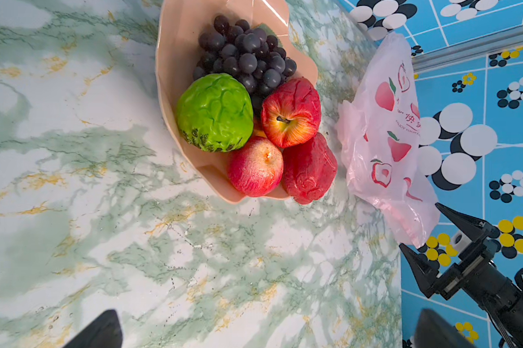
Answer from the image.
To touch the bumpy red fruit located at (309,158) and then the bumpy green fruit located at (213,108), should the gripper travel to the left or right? Left
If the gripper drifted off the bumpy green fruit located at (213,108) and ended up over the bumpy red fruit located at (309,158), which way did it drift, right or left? Right
